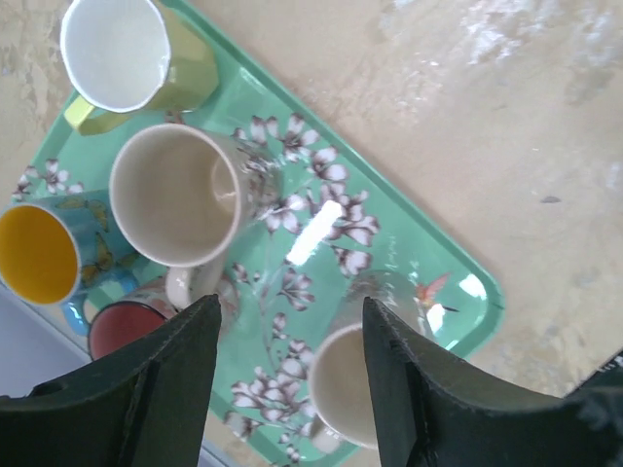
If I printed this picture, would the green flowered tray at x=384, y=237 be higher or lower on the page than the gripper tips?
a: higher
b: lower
a
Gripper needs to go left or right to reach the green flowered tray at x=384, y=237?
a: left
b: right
b
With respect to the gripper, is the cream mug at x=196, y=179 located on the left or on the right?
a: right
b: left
b
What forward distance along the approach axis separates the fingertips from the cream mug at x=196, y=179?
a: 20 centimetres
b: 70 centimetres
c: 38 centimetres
a
